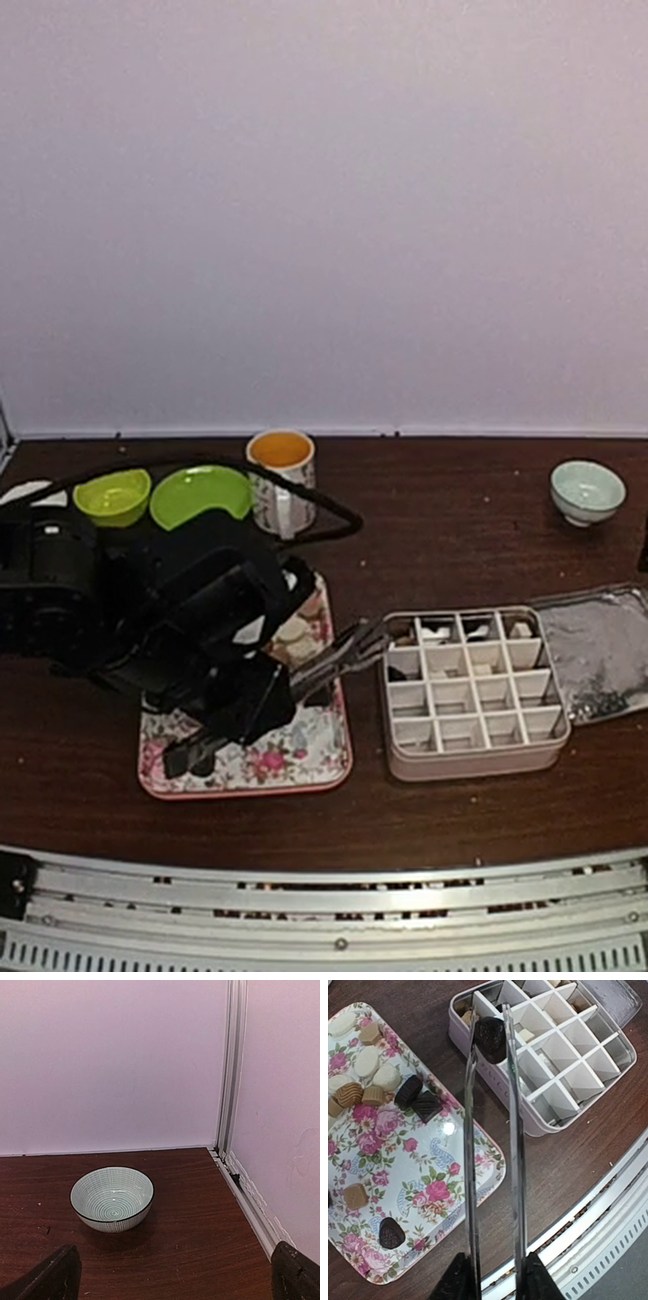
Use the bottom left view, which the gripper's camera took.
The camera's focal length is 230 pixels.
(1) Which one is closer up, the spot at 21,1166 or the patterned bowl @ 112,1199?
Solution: The patterned bowl @ 112,1199, it seems.
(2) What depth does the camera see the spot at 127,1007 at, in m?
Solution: Depth: 0.385 m.
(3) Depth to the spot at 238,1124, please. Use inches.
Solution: Roughly 18.4 in from the viewpoint.
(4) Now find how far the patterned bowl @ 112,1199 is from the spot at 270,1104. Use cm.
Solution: Roughly 29.3 cm in a straight line.
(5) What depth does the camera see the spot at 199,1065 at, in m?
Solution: Looks like 0.452 m.
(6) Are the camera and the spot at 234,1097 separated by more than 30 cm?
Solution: Yes.
